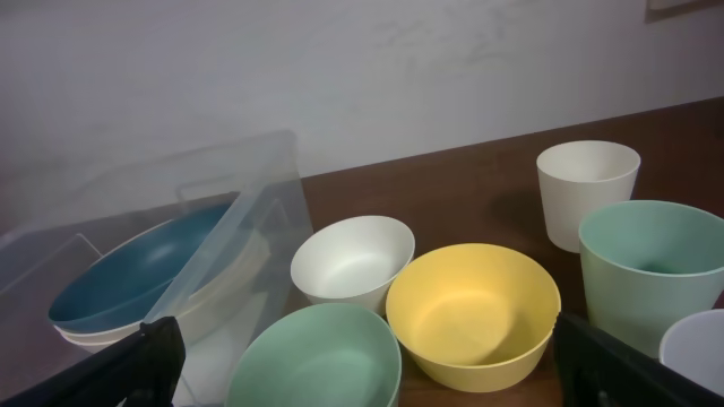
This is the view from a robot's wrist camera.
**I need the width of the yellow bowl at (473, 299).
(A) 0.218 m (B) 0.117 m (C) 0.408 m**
B

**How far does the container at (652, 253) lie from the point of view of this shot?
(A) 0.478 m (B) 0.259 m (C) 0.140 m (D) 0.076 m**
B

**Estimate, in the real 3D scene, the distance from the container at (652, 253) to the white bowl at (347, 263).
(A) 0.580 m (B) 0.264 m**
B

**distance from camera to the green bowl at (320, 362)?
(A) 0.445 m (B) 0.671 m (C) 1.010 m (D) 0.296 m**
D

